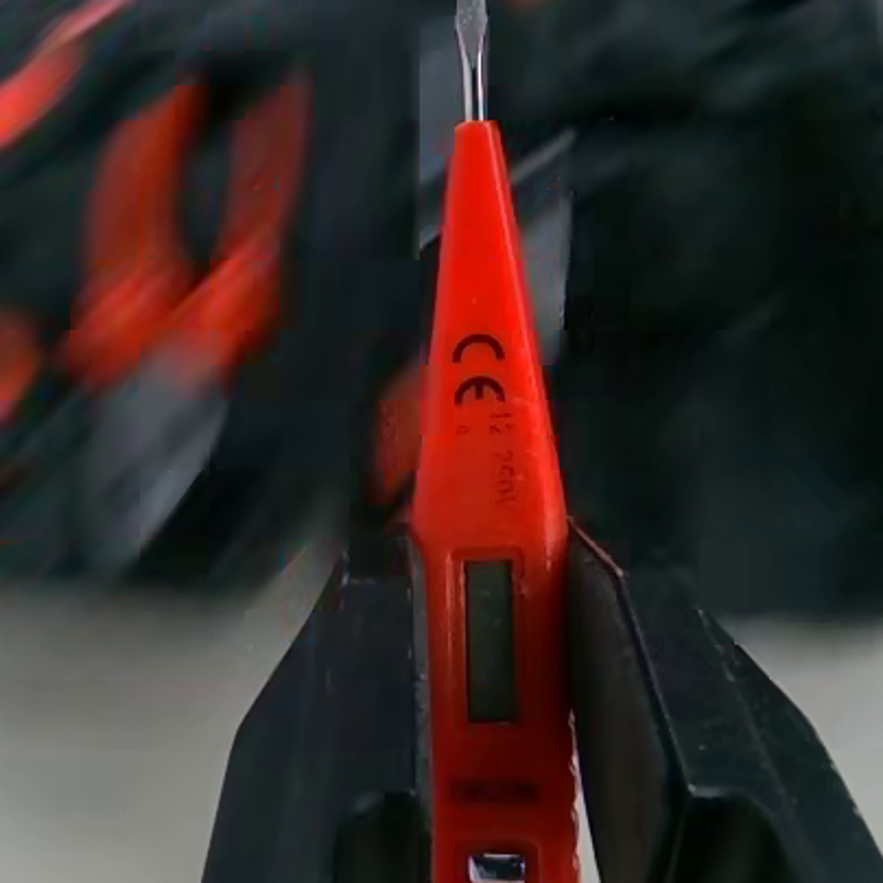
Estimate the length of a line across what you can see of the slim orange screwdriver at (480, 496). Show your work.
Real span: about 1.6 cm
Opposite edges: (412, 499), (563, 493)
Apparent span = sqrt((563 - 412)^2 + (499 - 493)^2) = 151 px
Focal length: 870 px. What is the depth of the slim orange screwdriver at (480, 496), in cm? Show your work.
Distance from the camera = focal length * real span / apparent span = 870 * 1.6 / 151 = 9.2 cm
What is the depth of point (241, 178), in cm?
22.3
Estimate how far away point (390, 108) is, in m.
0.227
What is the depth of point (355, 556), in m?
0.087
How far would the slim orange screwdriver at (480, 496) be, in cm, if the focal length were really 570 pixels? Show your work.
Distance from the camera = focal length * real span / apparent span = 570 * 1.6 / 151 = 6.0 cm
